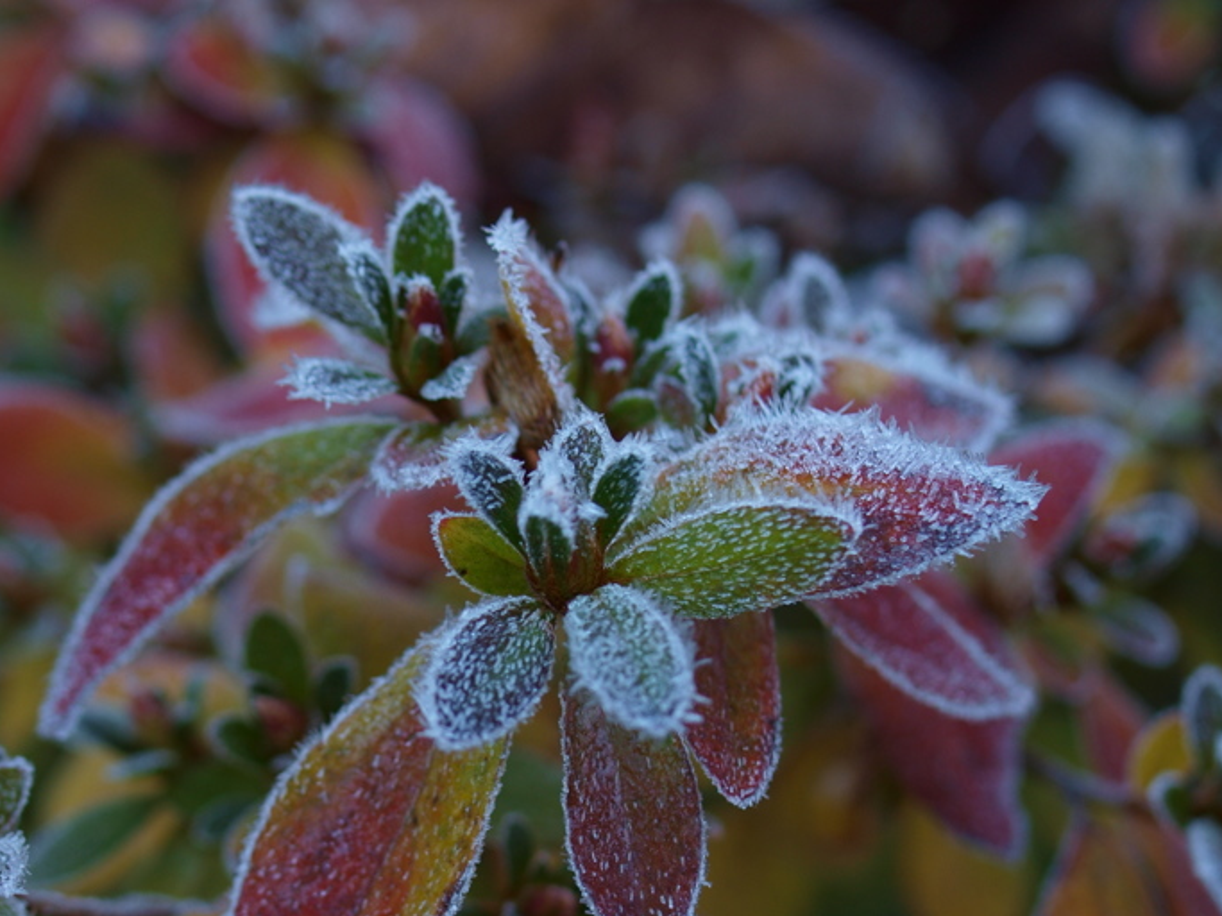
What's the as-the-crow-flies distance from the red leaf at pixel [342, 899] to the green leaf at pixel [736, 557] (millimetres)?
about 43 millimetres
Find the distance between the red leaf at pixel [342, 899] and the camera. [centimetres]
about 19.2 centimetres
